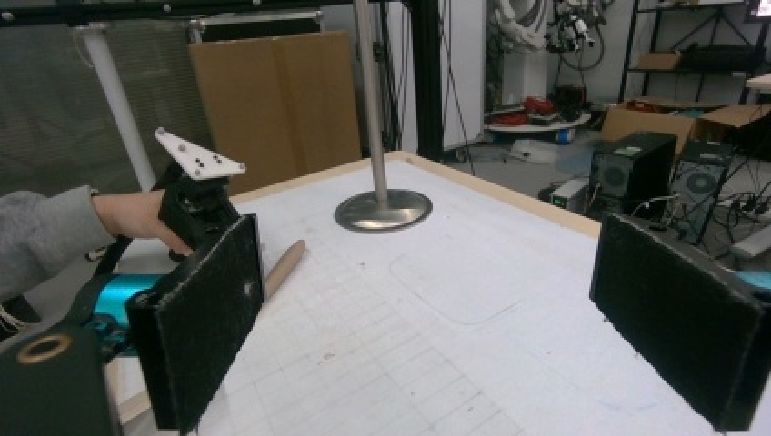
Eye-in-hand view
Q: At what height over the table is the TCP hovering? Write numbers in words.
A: twenty centimetres
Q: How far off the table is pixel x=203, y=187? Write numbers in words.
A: twelve centimetres
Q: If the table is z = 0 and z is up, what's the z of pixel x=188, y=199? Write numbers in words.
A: eleven centimetres
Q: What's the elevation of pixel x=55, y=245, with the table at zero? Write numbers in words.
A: seven centimetres
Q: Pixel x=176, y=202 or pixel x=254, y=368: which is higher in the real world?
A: pixel x=176, y=202
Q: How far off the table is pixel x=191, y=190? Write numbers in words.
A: twelve centimetres
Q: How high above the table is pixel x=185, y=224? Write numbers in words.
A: nine centimetres
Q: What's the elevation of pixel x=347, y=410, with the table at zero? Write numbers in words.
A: zero centimetres
